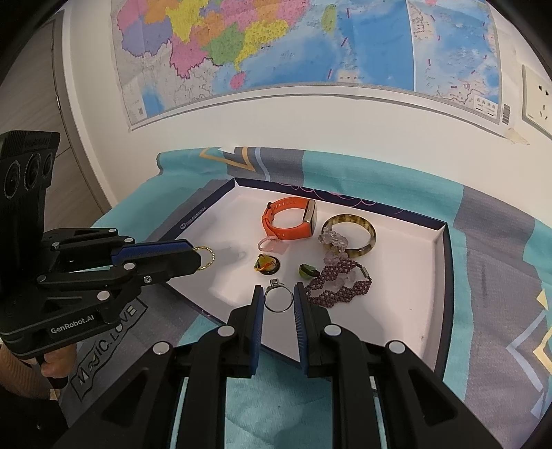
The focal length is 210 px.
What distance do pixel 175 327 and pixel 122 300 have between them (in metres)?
0.107

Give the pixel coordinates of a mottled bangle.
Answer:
(348, 238)

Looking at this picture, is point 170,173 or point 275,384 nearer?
point 275,384

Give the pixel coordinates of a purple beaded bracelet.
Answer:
(339, 285)

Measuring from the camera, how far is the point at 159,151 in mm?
526

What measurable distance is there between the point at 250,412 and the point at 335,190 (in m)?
0.305

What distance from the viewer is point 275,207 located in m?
0.265

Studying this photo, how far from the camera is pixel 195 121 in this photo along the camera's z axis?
39.0 cm

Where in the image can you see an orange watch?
[289, 222]

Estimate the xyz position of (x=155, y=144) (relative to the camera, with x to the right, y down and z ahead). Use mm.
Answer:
(-364, -283, 512)

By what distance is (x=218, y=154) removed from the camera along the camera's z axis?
397 millimetres

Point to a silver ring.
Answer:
(275, 284)

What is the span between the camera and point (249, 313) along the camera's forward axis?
0.303 feet

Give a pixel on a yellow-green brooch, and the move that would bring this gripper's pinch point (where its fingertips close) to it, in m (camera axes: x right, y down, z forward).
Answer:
[266, 264], offset (-0.011, -0.012, 0.072)

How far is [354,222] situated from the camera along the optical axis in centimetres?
24.1

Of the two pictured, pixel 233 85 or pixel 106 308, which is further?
pixel 233 85

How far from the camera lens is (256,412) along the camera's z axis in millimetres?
115

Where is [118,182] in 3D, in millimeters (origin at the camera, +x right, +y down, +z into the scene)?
(-863, -308, 882)

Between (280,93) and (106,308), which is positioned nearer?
(106,308)

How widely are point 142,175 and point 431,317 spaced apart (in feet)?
2.978

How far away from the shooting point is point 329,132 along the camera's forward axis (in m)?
0.284

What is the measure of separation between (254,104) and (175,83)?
0.222 m
